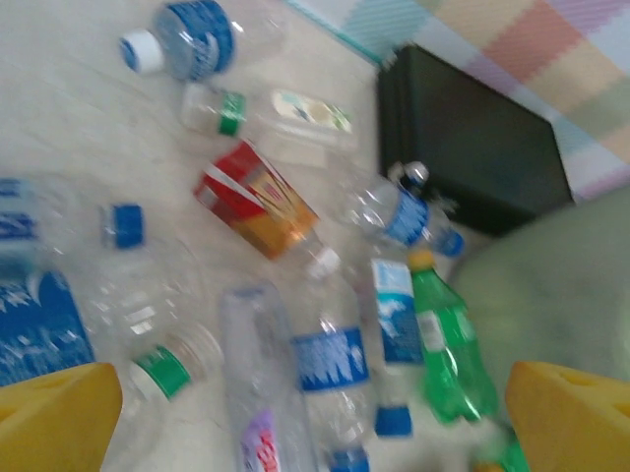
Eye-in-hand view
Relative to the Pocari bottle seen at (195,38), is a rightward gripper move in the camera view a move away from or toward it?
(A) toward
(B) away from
B
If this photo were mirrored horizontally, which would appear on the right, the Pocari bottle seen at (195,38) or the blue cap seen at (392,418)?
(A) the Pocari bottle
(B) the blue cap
A
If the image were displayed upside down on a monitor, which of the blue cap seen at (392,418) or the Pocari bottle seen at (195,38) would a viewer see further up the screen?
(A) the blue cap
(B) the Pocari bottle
A
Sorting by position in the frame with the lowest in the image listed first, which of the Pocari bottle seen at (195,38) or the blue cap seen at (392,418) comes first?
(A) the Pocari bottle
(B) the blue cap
B
